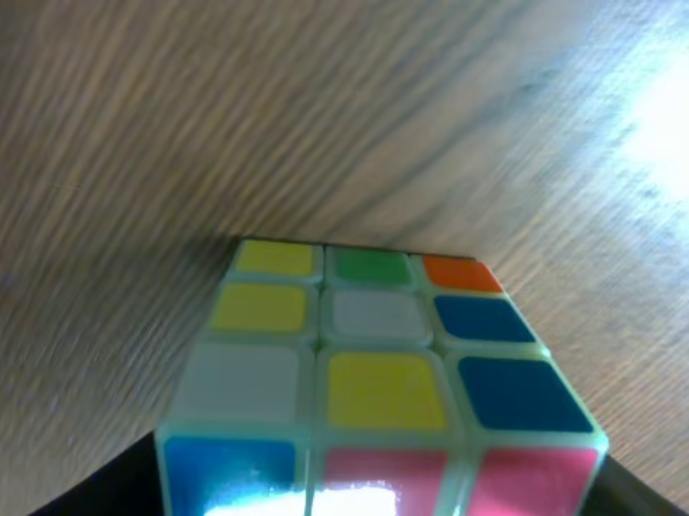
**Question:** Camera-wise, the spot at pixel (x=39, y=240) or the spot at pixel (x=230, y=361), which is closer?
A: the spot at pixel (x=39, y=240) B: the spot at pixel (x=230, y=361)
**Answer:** B: the spot at pixel (x=230, y=361)

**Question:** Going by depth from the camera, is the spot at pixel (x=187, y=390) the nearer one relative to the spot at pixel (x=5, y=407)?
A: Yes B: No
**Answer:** A: Yes

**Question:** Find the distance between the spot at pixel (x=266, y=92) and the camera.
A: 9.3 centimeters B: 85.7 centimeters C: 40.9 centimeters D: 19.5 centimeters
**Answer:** A: 9.3 centimeters

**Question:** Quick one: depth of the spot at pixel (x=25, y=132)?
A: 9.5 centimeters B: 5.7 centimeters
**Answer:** A: 9.5 centimeters

